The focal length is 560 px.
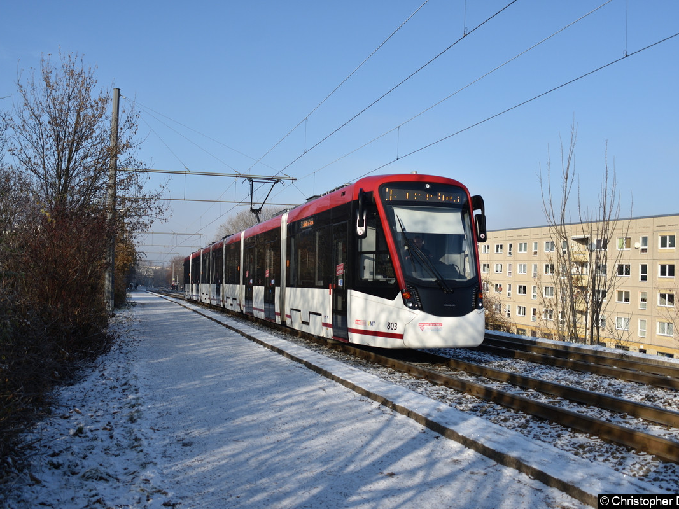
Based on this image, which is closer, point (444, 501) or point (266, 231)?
point (444, 501)

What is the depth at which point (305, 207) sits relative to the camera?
15.0 metres

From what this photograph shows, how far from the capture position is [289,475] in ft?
15.5

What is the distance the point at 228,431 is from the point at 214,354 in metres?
5.92

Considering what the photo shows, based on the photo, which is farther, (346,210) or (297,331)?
(297,331)

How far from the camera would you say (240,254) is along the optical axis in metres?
23.2

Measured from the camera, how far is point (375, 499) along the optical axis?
4216 millimetres

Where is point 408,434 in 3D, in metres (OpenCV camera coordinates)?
(0.71, 1.86, 5.84)

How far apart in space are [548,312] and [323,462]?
1742 cm

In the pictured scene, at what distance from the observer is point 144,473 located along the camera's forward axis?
187 inches

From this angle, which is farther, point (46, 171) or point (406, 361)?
point (46, 171)

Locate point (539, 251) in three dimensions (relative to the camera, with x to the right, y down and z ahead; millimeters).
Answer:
(21124, -367, 59709)

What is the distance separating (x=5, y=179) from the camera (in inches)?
479

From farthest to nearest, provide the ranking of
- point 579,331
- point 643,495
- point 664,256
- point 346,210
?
1. point 664,256
2. point 579,331
3. point 346,210
4. point 643,495

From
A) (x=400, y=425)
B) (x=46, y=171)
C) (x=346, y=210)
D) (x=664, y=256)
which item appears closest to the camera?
(x=400, y=425)

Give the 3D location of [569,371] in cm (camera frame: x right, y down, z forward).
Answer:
(405, 207, 995)

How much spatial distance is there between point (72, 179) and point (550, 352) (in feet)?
43.2

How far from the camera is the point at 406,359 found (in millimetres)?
11623

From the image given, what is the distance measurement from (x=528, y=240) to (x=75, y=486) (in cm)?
6141

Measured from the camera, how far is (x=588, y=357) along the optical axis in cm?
1163

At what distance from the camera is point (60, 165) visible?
15.3m

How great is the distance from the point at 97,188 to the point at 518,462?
14387 millimetres

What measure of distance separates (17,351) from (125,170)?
12.4 metres
